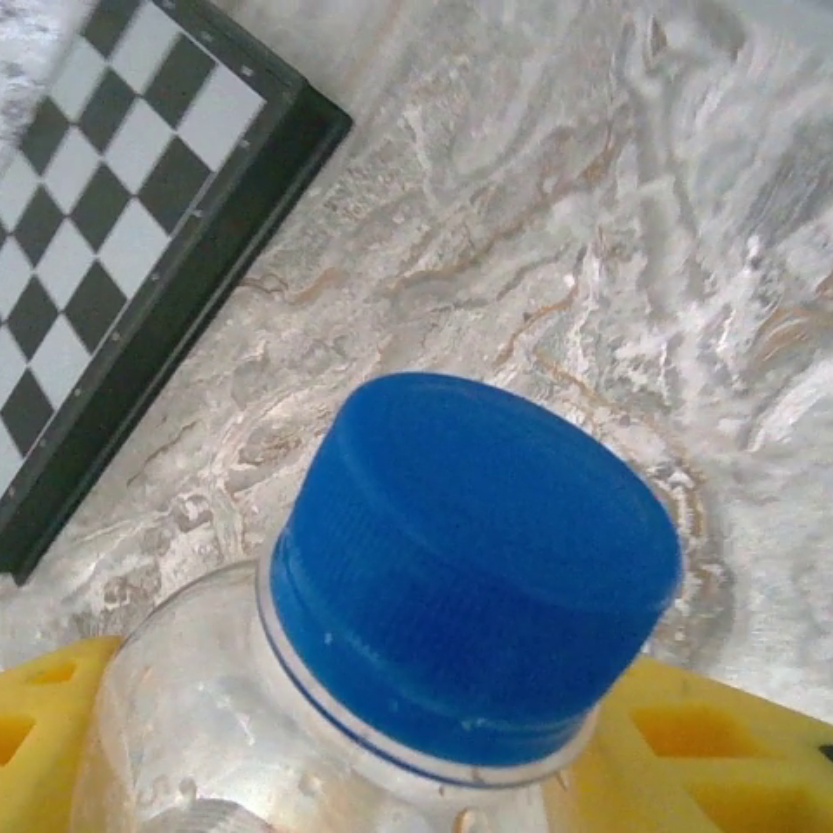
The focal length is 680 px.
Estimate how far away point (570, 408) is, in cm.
26.6
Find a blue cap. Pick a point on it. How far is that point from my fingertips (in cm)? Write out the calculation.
Where the fingertips would meet: pixel (331, 673), depth ≈ 9.3 cm
Blue cap: pixel (478, 564), depth ≈ 4.7 cm
Ahead = object depth − fingertip depth = 4.7 − 9.3 = -4.6 cm
Right of the fingertips ≈ 1.0 cm
Down from the fingertips ≈ -2.5 cm
Total distance = √(ahead² + right² + down²) = √((-4.6)² + 1.0² + (-2.5)²) = 5.3 cm
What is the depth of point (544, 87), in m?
0.28
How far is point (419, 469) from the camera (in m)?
0.05
